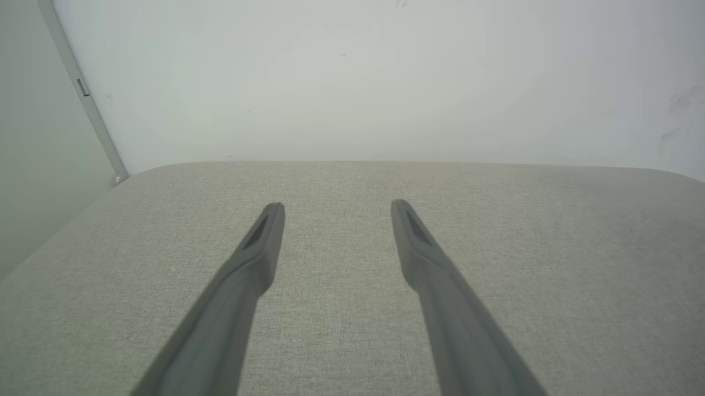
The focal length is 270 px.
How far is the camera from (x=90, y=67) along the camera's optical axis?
545mm

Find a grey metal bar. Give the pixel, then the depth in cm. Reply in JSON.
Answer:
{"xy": [82, 94], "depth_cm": 55.2}

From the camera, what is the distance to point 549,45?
539 mm

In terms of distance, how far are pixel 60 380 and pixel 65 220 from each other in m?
0.512

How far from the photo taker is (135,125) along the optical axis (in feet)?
2.043

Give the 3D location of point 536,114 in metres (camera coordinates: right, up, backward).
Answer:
(0.432, 0.176, -0.618)

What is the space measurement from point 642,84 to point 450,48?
47.4 centimetres

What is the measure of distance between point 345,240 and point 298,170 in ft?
0.643

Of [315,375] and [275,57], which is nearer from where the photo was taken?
[315,375]

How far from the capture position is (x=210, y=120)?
61.8 cm

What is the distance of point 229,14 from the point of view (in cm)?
50.2

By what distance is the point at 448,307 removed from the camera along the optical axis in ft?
0.209

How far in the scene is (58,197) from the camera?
20.28 inches

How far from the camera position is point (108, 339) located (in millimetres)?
208

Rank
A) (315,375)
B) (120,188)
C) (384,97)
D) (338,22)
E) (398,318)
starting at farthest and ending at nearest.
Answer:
(384,97) → (338,22) → (120,188) → (398,318) → (315,375)

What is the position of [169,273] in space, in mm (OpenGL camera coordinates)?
(-178, -82, -263)

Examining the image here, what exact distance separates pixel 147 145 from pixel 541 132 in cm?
96.0

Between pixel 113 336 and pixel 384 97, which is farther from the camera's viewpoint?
pixel 384 97
